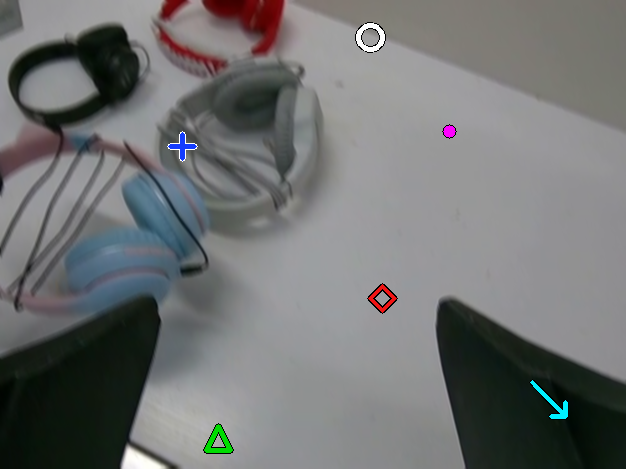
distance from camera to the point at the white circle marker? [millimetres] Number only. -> 800
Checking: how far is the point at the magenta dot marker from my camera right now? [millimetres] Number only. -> 705
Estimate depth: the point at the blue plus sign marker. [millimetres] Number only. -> 632
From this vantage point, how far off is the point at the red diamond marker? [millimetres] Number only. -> 548
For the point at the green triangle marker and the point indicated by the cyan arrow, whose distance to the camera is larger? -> point at the green triangle marker
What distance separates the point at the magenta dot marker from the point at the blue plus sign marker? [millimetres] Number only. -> 376
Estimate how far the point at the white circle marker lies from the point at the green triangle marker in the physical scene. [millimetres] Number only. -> 648
